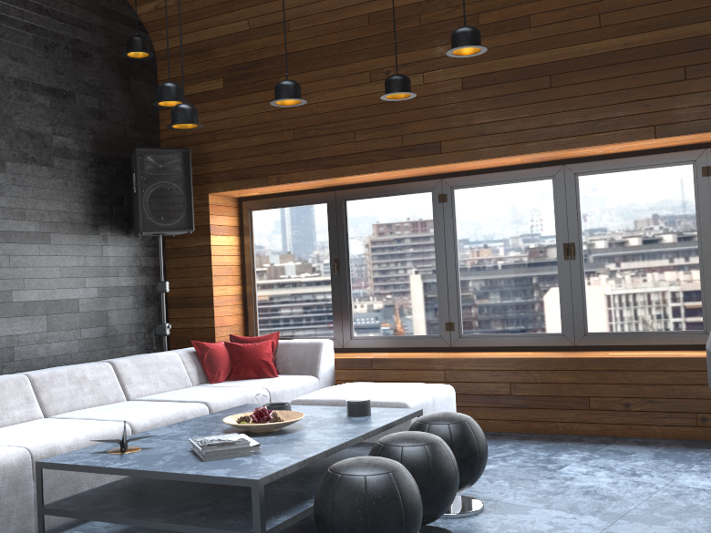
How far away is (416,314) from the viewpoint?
6.62 meters

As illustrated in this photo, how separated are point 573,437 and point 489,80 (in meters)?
2.56

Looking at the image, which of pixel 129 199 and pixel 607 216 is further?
pixel 129 199

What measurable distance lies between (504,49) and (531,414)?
2589 millimetres

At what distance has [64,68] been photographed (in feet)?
20.3

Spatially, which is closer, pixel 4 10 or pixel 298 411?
pixel 298 411

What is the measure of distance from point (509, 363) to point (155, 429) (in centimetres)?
275

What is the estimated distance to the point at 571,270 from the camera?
6.05 metres

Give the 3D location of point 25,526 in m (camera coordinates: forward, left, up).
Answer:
(3.60, 1.49, -1.17)

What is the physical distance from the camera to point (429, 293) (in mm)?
6563

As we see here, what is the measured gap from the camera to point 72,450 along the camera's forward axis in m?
3.87

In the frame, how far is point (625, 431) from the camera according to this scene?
17.9 ft

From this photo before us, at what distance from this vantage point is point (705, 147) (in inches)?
223

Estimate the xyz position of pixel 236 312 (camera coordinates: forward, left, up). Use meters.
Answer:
(7.23, 1.07, -0.41)

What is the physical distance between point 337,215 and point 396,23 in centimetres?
167

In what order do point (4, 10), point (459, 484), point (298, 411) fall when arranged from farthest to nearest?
point (4, 10)
point (298, 411)
point (459, 484)

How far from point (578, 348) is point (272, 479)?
3.66 m

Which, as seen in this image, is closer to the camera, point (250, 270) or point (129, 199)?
point (129, 199)

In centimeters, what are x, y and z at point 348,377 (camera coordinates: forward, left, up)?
(636, 6, -87)

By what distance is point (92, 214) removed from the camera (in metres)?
6.37

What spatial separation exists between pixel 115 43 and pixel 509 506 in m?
4.96

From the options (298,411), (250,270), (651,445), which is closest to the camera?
(298,411)

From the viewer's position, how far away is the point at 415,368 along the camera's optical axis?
6.11 meters
